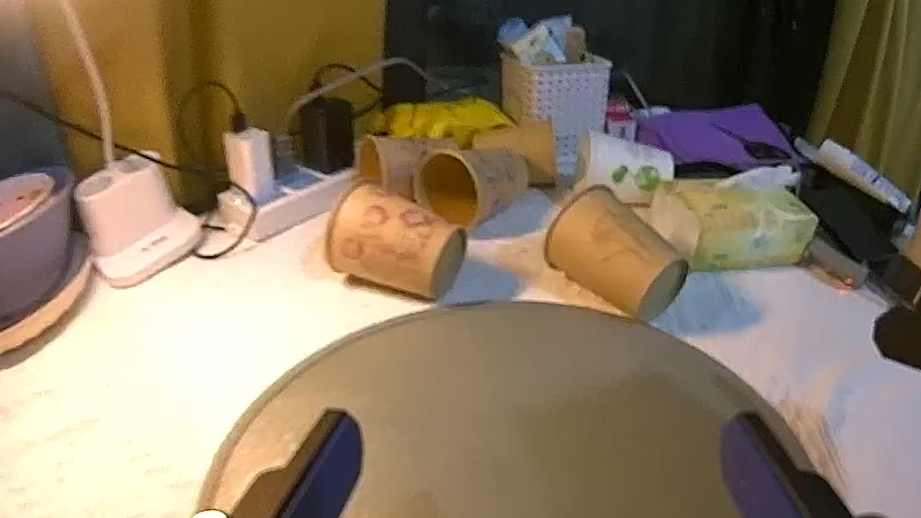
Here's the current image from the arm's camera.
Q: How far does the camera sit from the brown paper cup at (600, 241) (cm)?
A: Roughly 34.8 centimetres.
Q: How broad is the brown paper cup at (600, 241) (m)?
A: About 0.058 metres, judging by the image.
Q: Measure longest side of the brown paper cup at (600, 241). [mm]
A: Best guess, 97 millimetres.
